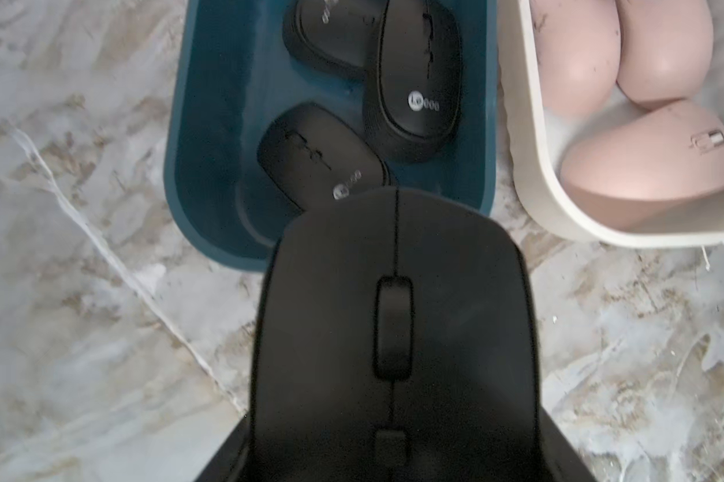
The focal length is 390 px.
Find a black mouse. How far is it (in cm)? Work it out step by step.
Pixel: (318, 161)
Edges: (285, 195), (353, 131)
Apparent size = sqrt((353 - 285)^2 + (195 - 131)^2) = 93 px
Real size: about 5.2 cm
Depth = focal length * real size / apparent size = 390 * 5.2 / 93 = 21.8 cm
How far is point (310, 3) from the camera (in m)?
0.24
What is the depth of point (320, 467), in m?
0.06
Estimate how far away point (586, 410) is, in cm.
23.0
